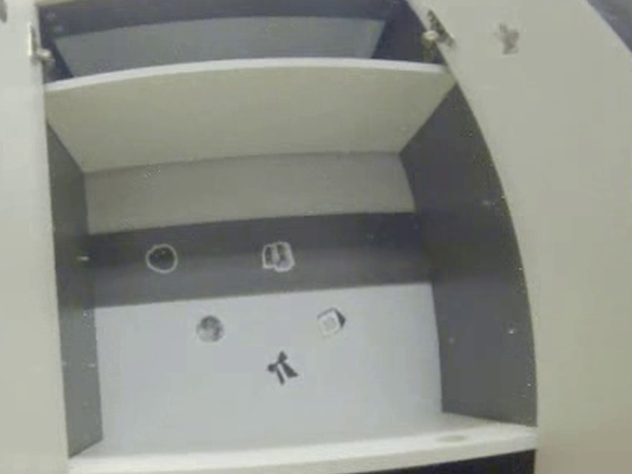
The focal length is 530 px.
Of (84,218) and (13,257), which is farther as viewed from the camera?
(84,218)

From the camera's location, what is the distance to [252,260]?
78.0 centimetres

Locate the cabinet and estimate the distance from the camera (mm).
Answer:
(253, 260), 781 mm

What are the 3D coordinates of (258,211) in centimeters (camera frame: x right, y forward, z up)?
(-8.6, 80.7, 4.2)

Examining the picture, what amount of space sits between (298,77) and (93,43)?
0.319m

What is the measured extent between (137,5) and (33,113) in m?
0.292

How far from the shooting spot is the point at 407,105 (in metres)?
0.719

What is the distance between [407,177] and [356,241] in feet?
0.515

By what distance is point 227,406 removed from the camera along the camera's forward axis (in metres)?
0.708

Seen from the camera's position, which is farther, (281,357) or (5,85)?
(281,357)

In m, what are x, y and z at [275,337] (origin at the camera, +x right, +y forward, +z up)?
(-0.059, 0.753, -0.164)

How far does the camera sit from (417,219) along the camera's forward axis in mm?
849

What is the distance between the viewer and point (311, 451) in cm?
49.1

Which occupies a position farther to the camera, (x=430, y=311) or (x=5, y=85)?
(x=430, y=311)

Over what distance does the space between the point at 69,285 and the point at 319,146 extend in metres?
0.457

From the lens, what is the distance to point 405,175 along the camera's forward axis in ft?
2.857

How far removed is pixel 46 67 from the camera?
55.3cm

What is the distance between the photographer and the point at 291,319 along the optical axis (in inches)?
30.15
